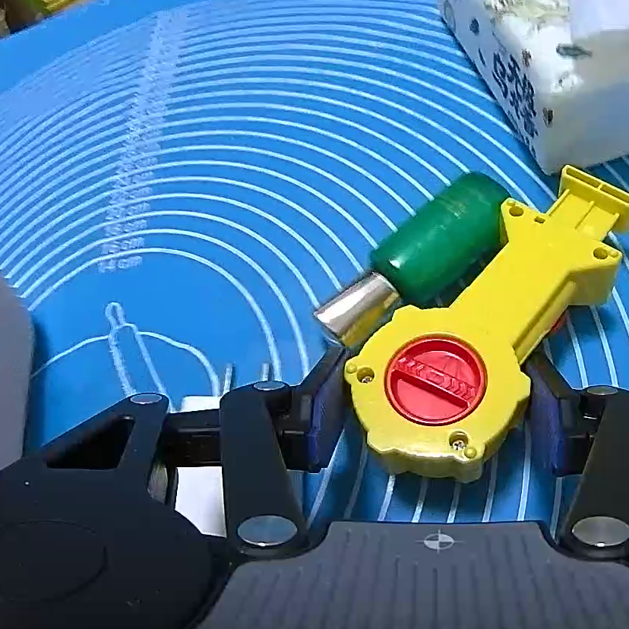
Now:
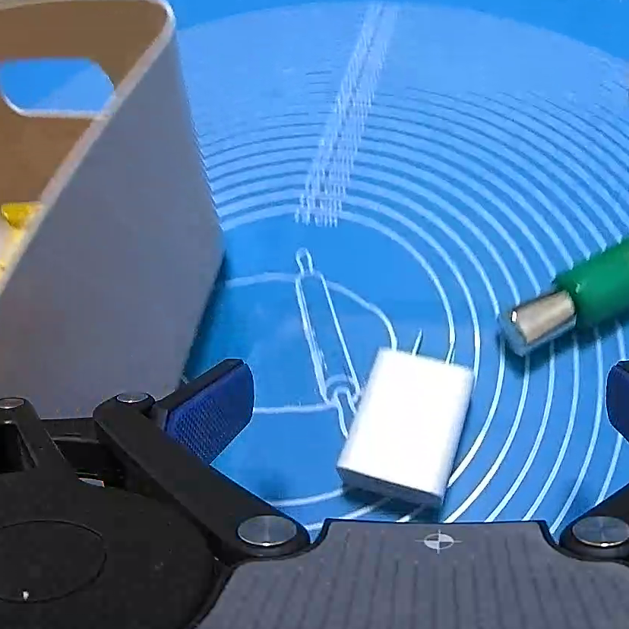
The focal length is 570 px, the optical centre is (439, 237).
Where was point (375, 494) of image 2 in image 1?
hidden
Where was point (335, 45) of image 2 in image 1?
[127, 69]
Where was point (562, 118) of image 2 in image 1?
[368, 70]
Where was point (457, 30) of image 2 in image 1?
[249, 12]
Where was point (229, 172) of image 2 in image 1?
[37, 239]
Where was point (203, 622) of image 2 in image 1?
on the gripper
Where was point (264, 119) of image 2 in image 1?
[65, 171]
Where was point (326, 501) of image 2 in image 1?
hidden
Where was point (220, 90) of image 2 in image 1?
[24, 153]
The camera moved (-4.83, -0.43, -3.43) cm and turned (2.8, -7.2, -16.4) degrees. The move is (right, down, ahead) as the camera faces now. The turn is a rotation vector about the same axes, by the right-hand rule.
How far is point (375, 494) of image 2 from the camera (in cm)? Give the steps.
Match in image 1: hidden, so can't triangulate
Estimated depth ≈ 18.3 cm
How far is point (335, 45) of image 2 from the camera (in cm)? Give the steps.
Match in image 1: (127, 69)
Lens distortion: too large to triangulate
Estimated depth ≈ 36.1 cm
